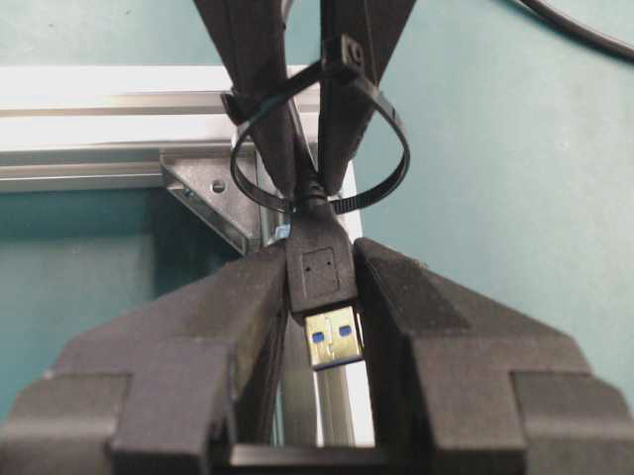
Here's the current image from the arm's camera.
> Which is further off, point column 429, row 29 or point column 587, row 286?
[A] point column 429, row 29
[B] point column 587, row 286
A
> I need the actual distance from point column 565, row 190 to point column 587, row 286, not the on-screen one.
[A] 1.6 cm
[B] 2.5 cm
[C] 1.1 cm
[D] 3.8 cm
D
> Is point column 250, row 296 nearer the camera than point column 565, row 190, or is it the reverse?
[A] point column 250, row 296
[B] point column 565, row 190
A
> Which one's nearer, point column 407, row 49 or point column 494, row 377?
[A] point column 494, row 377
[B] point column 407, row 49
A
